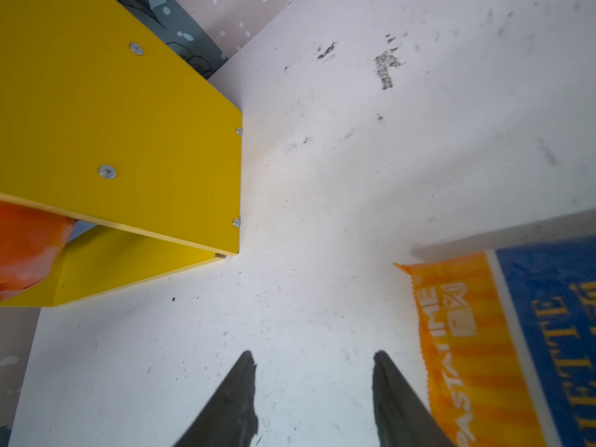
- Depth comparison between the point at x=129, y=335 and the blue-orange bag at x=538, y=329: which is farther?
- the point at x=129, y=335
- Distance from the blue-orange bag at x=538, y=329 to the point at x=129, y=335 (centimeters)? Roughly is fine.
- 45 cm
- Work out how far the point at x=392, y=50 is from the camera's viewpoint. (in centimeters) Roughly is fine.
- 25 cm
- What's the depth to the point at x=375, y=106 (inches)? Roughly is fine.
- 10 in
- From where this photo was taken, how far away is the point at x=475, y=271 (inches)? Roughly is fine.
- 5 in
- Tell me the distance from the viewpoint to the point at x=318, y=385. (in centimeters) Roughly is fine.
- 21 cm
